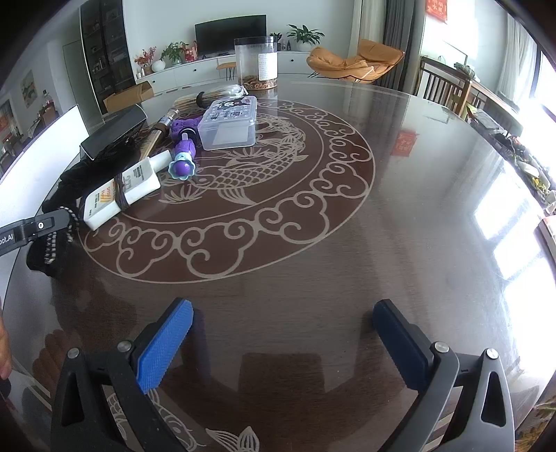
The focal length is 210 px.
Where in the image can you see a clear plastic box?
[229, 121]

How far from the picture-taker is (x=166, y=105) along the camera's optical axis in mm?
344

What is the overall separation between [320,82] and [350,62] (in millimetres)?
1697

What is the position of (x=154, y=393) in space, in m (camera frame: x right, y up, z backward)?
(-0.074, -0.090, -0.084)

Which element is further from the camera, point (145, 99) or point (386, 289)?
point (145, 99)

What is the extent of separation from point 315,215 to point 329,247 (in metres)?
0.029

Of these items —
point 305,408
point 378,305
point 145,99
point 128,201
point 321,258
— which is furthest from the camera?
point 145,99

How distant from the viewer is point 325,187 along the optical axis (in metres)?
0.178

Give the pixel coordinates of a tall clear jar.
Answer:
[257, 59]

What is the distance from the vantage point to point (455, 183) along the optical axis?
0.641 feet

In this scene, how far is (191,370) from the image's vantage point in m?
0.096

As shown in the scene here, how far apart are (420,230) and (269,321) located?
14.0 centimetres

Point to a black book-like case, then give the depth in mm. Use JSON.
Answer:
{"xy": [111, 132], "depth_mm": 191}

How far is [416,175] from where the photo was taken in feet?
0.643

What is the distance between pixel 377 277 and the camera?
0.129 metres

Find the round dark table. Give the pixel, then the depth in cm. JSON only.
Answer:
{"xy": [348, 226], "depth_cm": 15.3}

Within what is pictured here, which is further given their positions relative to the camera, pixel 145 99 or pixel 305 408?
pixel 145 99

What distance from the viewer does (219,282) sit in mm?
128

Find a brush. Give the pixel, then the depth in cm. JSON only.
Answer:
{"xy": [163, 121], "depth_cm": 23.7}

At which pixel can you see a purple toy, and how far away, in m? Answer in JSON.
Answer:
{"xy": [184, 152], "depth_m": 0.181}

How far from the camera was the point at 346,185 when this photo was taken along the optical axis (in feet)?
0.593

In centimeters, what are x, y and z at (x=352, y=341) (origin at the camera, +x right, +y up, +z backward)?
(4.0, -5.8, -10.6)

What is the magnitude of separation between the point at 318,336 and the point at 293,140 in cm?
20.4
